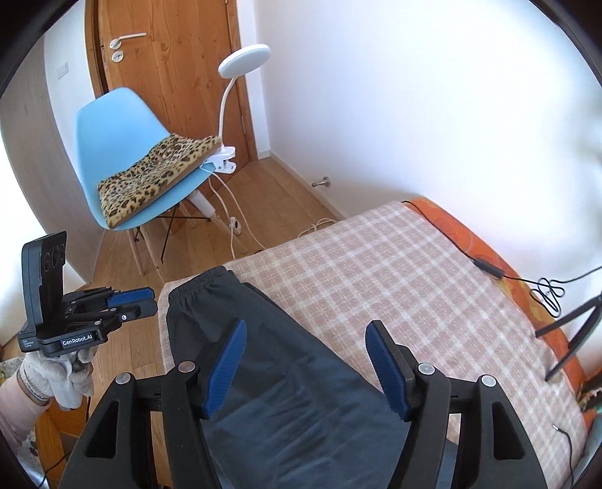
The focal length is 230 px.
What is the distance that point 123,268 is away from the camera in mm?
944

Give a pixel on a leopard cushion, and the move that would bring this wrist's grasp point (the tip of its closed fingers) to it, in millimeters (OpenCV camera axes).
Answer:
[150, 177], offset (-435, -273, 395)

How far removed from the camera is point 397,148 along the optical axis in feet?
1.727

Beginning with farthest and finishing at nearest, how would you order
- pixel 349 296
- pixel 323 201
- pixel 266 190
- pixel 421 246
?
pixel 266 190 → pixel 323 201 → pixel 421 246 → pixel 349 296

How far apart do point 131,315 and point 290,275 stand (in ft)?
0.809

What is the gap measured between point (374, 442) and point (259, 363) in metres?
0.173

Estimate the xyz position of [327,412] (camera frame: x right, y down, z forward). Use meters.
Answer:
(0.028, 0.174, 0.226)

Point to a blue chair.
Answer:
(98, 124)

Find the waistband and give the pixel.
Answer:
[195, 286]

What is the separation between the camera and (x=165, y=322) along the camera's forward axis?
331 mm

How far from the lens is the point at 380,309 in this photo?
0.320 meters

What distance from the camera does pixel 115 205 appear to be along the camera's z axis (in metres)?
0.420

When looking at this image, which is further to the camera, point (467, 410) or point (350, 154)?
point (350, 154)

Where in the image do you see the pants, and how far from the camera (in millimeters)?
(293, 376), 259 millimeters

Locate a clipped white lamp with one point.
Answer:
(244,56)

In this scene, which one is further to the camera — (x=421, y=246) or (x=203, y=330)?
(x=421, y=246)

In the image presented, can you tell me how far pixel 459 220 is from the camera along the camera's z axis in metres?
0.442

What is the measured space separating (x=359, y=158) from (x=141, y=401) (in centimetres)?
77.8

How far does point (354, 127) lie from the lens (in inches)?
25.05

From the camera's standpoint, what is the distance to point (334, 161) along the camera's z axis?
2.712 feet

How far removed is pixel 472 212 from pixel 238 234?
86.2 centimetres

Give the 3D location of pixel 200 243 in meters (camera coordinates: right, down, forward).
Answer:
(-0.462, -0.075, 0.967)
